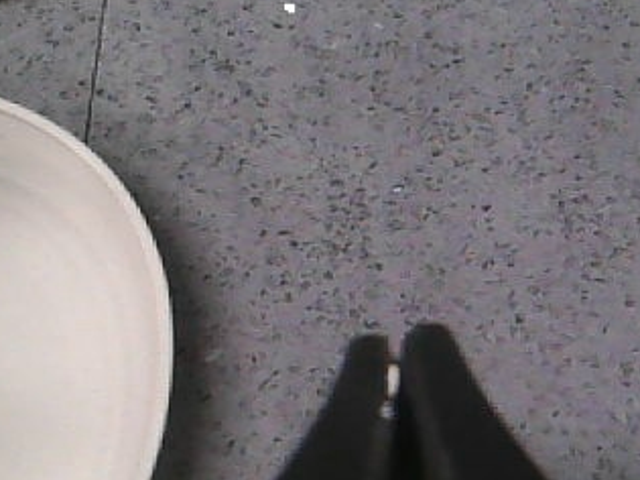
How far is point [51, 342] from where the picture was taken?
Point [51, 342] sits about 27.7 centimetres away.

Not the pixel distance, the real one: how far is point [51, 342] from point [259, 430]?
They're about 6.1 centimetres apart.

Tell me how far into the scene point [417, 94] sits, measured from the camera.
It's 31.7 centimetres away.

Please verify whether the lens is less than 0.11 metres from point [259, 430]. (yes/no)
no

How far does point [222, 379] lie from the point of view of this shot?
27.3 centimetres.

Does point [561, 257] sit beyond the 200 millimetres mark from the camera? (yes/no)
yes

